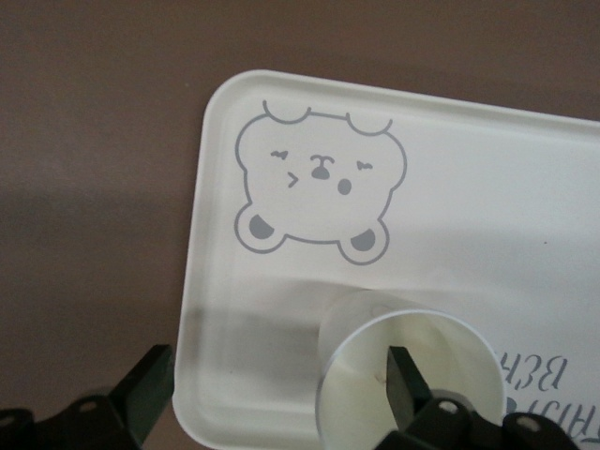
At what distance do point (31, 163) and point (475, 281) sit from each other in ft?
0.91

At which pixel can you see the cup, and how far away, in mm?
(441, 351), 202 mm

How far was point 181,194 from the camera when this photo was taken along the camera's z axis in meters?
0.22

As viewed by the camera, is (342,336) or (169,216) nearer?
(342,336)

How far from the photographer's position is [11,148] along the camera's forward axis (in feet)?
0.69

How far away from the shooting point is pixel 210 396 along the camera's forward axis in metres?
0.22

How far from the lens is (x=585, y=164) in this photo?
22.8cm

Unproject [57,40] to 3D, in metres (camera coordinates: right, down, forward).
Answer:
(-0.142, -0.109, 0.209)

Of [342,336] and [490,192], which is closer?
[342,336]

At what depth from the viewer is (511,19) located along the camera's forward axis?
0.22 meters

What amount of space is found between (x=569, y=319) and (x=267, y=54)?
0.25 metres

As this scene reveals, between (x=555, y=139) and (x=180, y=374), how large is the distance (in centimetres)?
27.0

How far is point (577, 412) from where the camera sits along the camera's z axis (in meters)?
0.24

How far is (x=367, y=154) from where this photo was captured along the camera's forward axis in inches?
8.60

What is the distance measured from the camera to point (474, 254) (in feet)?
0.74

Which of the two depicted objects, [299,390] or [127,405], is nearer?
[127,405]

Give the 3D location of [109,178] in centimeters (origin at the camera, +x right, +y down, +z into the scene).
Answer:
(-11.5, -3.0, 21.4)

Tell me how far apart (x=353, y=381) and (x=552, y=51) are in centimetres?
23.9
